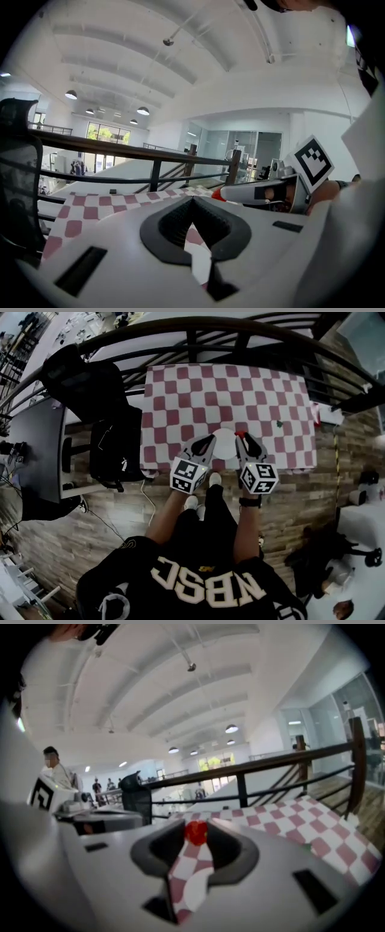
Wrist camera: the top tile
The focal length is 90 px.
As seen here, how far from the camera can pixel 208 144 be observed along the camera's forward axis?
4.865m

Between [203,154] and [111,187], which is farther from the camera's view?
[203,154]

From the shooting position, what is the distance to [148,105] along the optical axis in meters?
5.115

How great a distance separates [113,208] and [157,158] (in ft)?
1.342

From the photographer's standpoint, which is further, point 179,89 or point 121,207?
point 179,89

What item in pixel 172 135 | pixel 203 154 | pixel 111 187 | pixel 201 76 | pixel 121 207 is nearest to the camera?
pixel 121 207

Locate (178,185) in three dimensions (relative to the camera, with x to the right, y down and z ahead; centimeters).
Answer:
(-38.2, 93.2, 255.2)

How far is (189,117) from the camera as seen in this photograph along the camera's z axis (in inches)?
122.15

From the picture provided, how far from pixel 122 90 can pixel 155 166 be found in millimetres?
5849

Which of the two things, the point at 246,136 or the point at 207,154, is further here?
the point at 207,154

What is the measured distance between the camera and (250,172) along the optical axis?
327.4 cm

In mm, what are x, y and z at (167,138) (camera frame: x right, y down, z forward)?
(-1289, -745, 4532)

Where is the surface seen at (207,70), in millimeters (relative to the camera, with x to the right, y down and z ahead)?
(509, -2793, 2397)

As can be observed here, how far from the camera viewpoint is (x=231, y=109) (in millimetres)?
1943

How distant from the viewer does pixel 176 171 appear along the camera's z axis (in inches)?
101.35

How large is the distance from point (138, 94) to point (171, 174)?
16.160ft

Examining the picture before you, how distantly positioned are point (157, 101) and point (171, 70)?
2.881m

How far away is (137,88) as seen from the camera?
3.609m

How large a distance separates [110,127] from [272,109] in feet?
26.653

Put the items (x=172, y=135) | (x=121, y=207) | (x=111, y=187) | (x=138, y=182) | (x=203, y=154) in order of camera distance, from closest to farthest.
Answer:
(x=121, y=207)
(x=138, y=182)
(x=111, y=187)
(x=172, y=135)
(x=203, y=154)

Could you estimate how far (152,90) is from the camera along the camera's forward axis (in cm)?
380.3

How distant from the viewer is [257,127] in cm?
306.0

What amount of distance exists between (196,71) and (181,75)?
57.5cm
